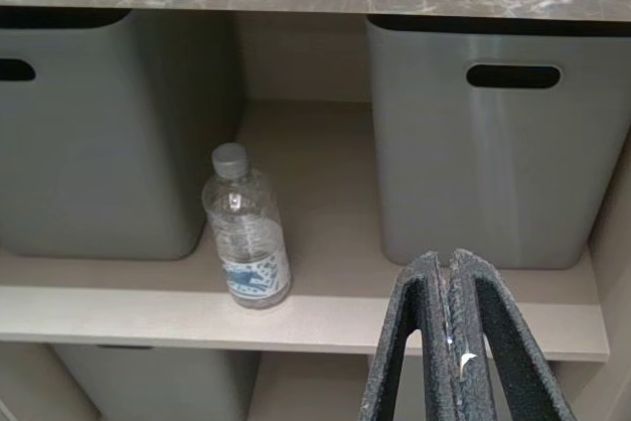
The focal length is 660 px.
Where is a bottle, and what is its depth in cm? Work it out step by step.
Location: (240, 203)
Opposite edges: (214, 235), (279, 215)
Span in the image = sqrt((279 - 214)^2 + (235 - 215)^2) = 68 px
Actual span ≈ 6.7 cm
Depth = focal length * actual span / span in the image = 660 * 6.7 / 68 = 65.0 cm
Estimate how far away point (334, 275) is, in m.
0.774
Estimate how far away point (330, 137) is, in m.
0.946
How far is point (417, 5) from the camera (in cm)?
36.9
